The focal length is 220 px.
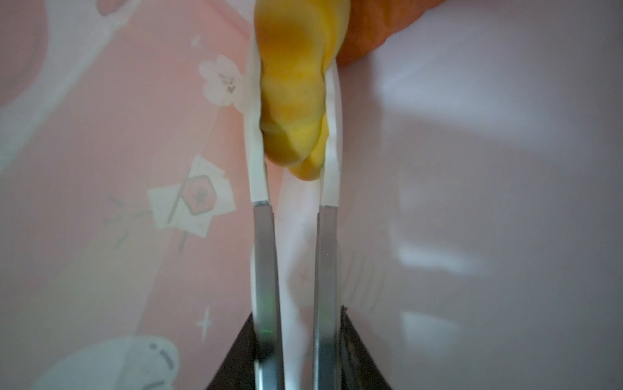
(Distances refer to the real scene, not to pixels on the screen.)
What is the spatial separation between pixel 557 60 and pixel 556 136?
2.5 centimetres

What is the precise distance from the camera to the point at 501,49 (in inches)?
3.40

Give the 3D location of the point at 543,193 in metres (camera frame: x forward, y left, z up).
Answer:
(0.075, -0.085, 0.001)

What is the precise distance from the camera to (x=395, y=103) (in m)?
0.117

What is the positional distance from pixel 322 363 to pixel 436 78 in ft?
0.406

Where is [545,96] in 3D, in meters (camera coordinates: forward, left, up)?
(0.076, -0.087, 0.033)

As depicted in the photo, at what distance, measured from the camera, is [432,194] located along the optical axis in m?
0.101

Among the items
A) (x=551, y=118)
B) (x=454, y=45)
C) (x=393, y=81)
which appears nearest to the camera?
(x=551, y=118)

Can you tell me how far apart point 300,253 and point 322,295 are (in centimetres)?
8.5

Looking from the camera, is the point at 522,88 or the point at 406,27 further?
the point at 406,27

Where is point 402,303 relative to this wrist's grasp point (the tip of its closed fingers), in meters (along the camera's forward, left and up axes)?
(0.012, -0.053, 0.002)

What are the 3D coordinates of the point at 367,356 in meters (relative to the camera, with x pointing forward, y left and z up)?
(0.066, -0.021, -0.045)

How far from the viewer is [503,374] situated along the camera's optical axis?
3.08 inches

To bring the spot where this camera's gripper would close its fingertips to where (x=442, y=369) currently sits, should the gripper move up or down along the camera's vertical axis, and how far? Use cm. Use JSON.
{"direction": "down", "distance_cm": 1.8}

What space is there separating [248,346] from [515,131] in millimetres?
121

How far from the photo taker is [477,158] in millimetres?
90

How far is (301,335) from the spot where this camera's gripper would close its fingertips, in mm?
74

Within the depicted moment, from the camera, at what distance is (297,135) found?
0.306 feet

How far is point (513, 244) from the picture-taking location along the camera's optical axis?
79 mm

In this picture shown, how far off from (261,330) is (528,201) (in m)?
0.104

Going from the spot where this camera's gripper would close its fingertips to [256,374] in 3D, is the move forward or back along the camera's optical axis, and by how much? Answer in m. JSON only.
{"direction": "back", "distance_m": 0.017}

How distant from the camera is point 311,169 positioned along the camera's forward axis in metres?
0.103

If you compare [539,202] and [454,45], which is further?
[454,45]

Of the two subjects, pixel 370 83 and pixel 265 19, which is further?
pixel 370 83

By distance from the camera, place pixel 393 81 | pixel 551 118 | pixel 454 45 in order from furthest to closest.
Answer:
pixel 393 81 → pixel 454 45 → pixel 551 118

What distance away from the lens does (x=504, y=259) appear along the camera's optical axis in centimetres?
8.1

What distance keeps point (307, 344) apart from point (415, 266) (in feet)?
0.303
